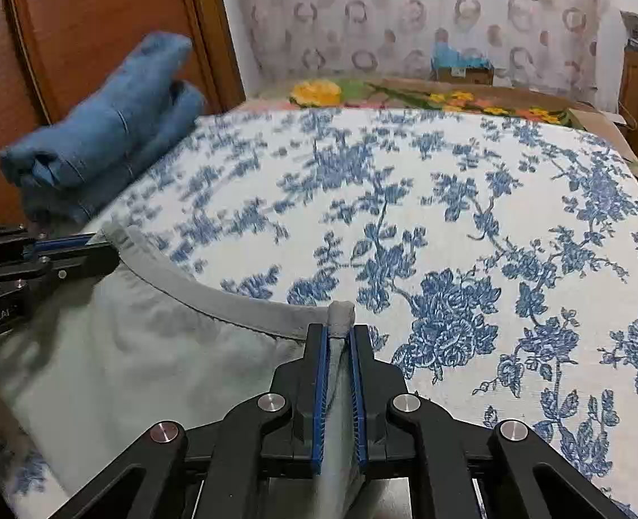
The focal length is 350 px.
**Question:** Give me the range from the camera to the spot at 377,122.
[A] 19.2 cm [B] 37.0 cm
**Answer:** [B] 37.0 cm

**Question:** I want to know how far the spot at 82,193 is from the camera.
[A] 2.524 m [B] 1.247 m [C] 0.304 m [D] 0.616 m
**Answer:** [C] 0.304 m

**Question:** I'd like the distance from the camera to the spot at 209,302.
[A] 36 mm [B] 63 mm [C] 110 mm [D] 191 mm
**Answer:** [D] 191 mm

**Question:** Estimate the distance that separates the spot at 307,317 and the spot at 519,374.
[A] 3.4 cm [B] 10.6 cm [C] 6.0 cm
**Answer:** [B] 10.6 cm

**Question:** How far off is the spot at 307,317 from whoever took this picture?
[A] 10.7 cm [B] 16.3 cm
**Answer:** [B] 16.3 cm

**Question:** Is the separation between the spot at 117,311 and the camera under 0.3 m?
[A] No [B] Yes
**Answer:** [B] Yes

